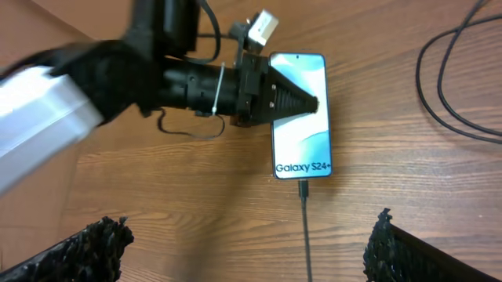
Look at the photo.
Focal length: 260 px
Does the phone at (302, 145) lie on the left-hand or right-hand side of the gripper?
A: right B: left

A: right

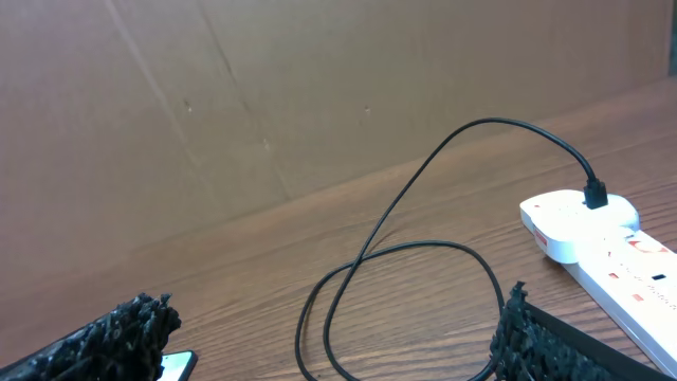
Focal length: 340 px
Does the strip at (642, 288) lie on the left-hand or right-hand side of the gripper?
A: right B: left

A: right

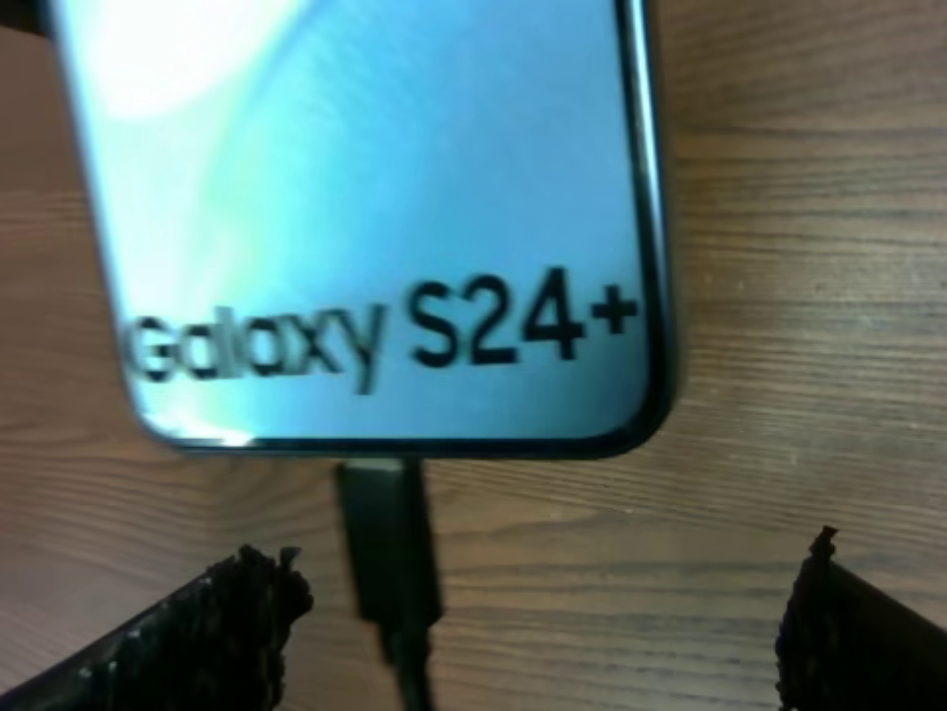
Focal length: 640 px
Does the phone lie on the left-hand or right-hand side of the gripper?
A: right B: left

B: left

